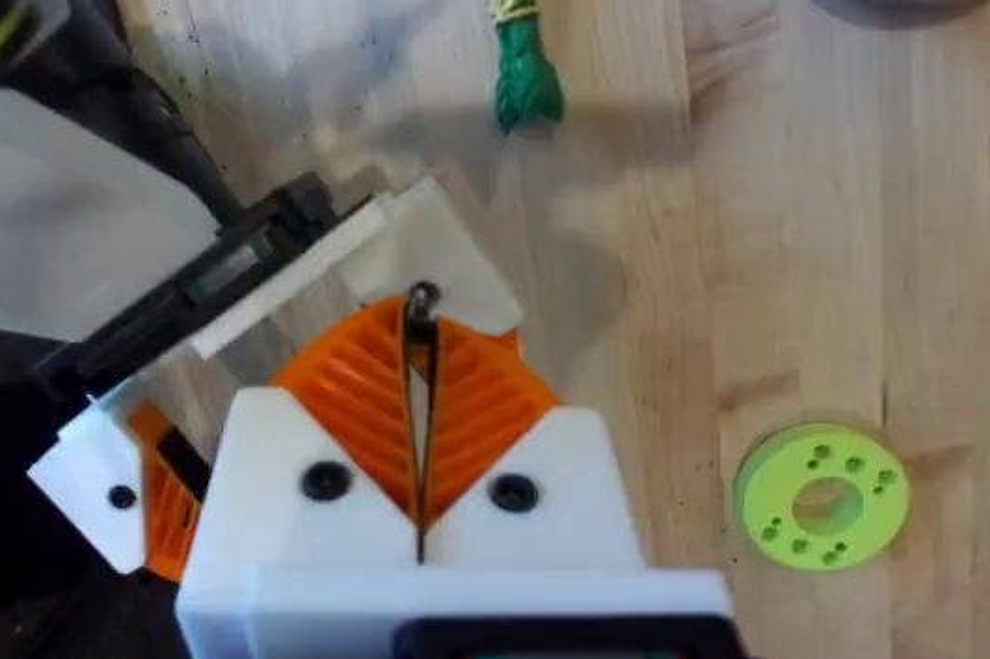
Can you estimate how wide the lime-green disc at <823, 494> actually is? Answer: To grasp the lime-green disc at <823, 494>, the gripper must open about 9.2 centimetres.
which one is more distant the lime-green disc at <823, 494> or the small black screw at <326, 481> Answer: Of the lime-green disc at <823, 494> and the small black screw at <326, 481>, the one with the larger depth is the lime-green disc.
